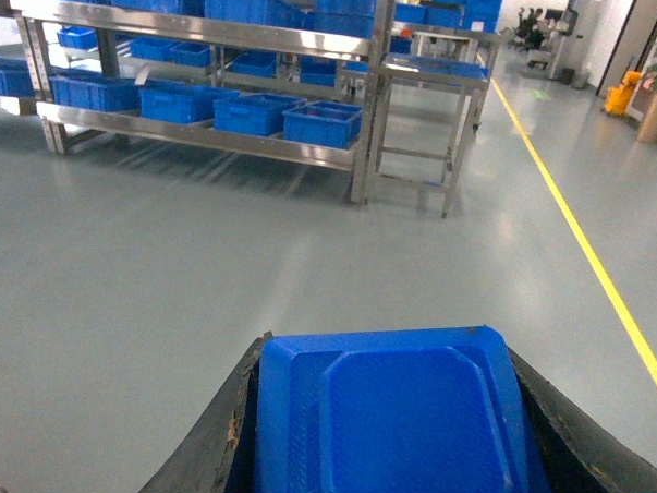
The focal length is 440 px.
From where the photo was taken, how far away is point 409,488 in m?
0.063

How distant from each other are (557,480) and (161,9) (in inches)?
99.50

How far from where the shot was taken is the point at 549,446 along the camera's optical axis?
0.070 meters

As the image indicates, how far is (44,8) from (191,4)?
0.742 m

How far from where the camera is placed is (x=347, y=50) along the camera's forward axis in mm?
2075

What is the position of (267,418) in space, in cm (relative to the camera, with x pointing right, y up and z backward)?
(-1.0, -2.8, -7.0)

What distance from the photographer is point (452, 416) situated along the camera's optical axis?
68 millimetres

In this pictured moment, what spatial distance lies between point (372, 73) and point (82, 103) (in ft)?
5.335

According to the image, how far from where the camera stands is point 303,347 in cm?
7.5

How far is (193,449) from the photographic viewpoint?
2.49 inches

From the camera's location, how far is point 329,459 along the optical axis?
65 mm

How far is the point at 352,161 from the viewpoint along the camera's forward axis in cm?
233.6

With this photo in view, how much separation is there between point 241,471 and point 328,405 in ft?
0.057

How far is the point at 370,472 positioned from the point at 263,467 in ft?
0.056

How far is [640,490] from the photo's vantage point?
0.060m

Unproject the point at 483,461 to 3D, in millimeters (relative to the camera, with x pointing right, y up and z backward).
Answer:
(23, -33, -66)

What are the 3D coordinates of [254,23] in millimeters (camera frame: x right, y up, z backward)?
(-355, 1072, -2135)
